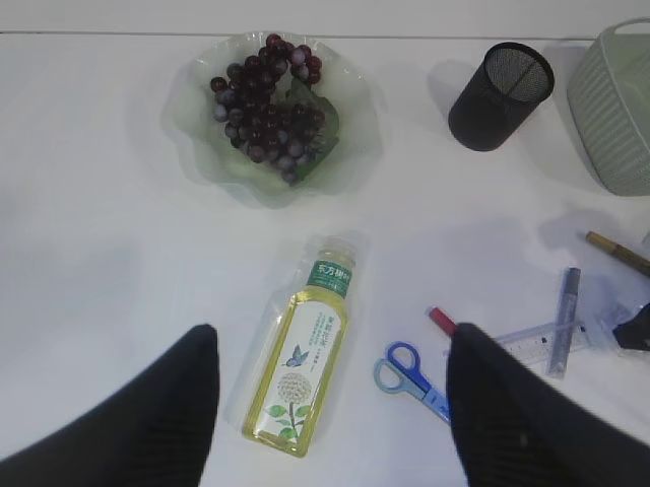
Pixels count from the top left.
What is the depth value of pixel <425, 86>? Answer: About 654 mm.
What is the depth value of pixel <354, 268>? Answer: About 545 mm.
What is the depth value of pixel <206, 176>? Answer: About 504 mm.
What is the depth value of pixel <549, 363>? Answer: About 536 mm.
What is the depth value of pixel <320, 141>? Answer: About 551 mm.
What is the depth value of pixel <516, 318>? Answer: About 553 mm.
